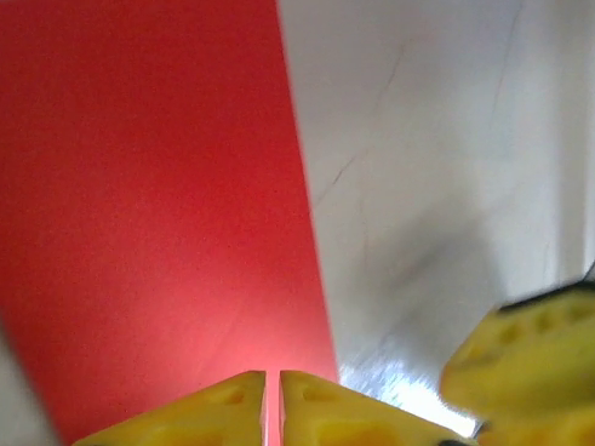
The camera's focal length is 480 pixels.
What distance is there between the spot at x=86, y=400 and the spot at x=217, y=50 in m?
0.093 m
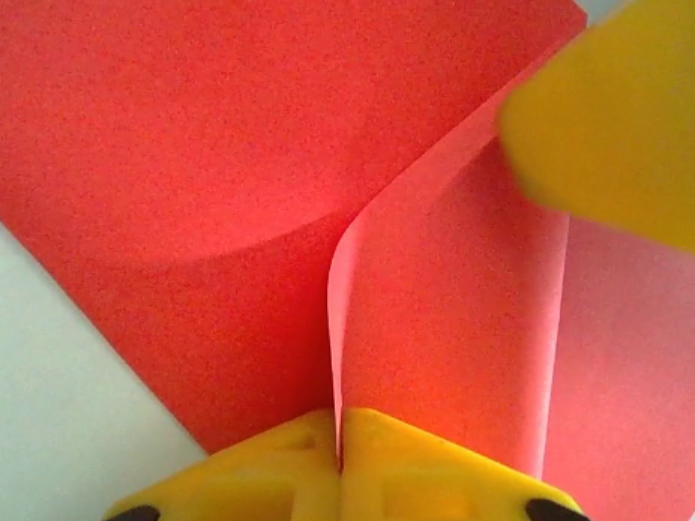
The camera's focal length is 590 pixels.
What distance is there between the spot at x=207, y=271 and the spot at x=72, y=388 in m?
0.024 m
